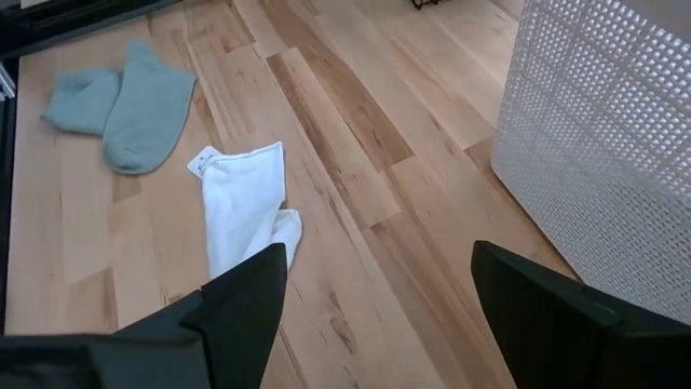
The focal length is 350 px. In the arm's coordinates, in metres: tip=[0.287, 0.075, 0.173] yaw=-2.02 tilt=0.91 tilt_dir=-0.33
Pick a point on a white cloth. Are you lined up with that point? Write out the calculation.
White cloth: pixel (240, 220)
Where the gripper would land if it went straight down: (404, 345)
Offset right in the image: about -0.146 m
Offset up in the image: about 0.110 m
Image right, in the arm's axes = (cos(yaw), sin(yaw)) = (cos(-2.02), sin(-2.02)) = (-0.434, -0.901)
Image up, in the arm's axes = (-sin(yaw), cos(yaw)) = (0.901, -0.434)
Move = offset right * image right + offset up * image up = -0.146 * (-0.434, -0.901) + 0.110 * (0.901, -0.434) = (0.162, 0.084) m
Target = tip + move = (0.287, 0.075) + (0.162, 0.084) = (0.449, 0.159) m
Distance to move = sqrt(0.162^2 + 0.084^2) = 0.182 m
Lined up (within 0.02 m)? 0.182 >= 0.02, so no
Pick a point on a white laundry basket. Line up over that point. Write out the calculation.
White laundry basket: pixel (605, 142)
Where the gripper would land if it went straight down: (404, 345)
Offset right in the image: about 0.122 m
Offset up in the image: about 0.087 m
Image right, in the arm's axes = (cos(yaw), sin(yaw)) = (cos(-2.02), sin(-2.02)) = (-0.434, -0.901)
Image up, in the arm's axes = (-sin(yaw), cos(yaw)) = (0.901, -0.434)
Move = offset right * image right + offset up * image up = 0.122 * (-0.434, -0.901) + 0.087 * (0.901, -0.434) = (0.025, -0.148) m
Target = tip + move = (0.287, 0.075) + (0.025, -0.148) = (0.312, -0.073) m
Distance to move = sqrt(0.025^2 + (-0.148)^2) = 0.150 m
Lined up before the move (within 0.02 m)? 0.150 >= 0.02, so no
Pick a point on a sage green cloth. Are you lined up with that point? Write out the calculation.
Sage green cloth: pixel (131, 103)
Where the gripper would land if it went straight down: (404, 345)
Offset right in the image: about -0.311 m
Offset up in the image: about 0.275 m
Image right, in the arm's axes = (cos(yaw), sin(yaw)) = (cos(-2.02), sin(-2.02)) = (-0.434, -0.901)
Image up, in the arm's axes = (-sin(yaw), cos(yaw)) = (0.901, -0.434)
Move = offset right * image right + offset up * image up = -0.311 * (-0.434, -0.901) + 0.275 * (0.901, -0.434) = (0.383, 0.161) m
Target = tip + move = (0.287, 0.075) + (0.383, 0.161) = (0.670, 0.236) m
Distance to move = sqrt(0.383^2 + 0.161^2) = 0.415 m
Lined up (within 0.02 m)? 0.415 >= 0.02, so no
